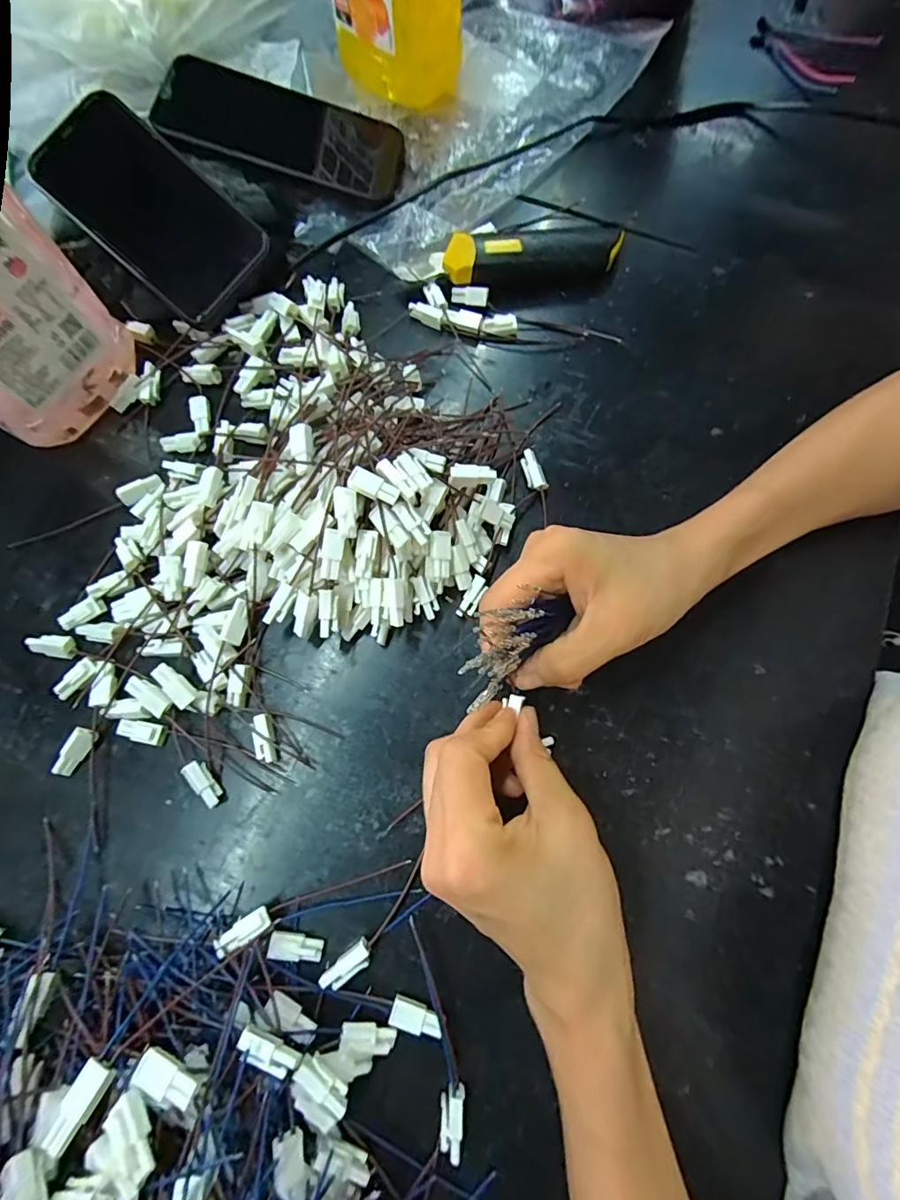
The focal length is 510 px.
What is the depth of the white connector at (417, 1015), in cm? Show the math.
Edge pixels: (389, 1014), (441, 1033)
Real span across the line of sight ~ 2.6 cm
Span in pixels = sqrt((441 - 389)**2 + (1033 - 1014)**2) = 55 px
Distance = focal length * real span / span in pixels = 510 * 2.6 / 55 = 24.1 cm
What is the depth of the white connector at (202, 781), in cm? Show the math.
Edge pixels: (188, 763), (217, 805)
Real span across the line of sight ~ 2.7 cm
Span in pixels = sqrt((217 - 188)**2 + (805 - 763)**2) = 51 px
Distance = focal length * real span / span in pixels = 510 * 2.7 / 51 = 27.0 cm
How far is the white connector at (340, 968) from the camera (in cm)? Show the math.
Edge pixels: (319, 987), (369, 946)
Real span across the line of sight ~ 3.0 cm
Span in pixels = sqrt((369 - 319)**2 + (987 - 946)**2) = 65 px
Distance = focal length * real span / span in pixels = 510 * 3.0 / 65 = 23.5 cm
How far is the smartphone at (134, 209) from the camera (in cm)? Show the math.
Edge pixels: (57, 126), (245, 297)
Real span across the line of sight ~ 16.3 cm
Span in pixels = sqrt((245 - 57)**2 + (297 - 126)**2) = 254 px
Distance = focal length * real span / span in pixels = 510 * 16.3 / 254 = 32.7 cm
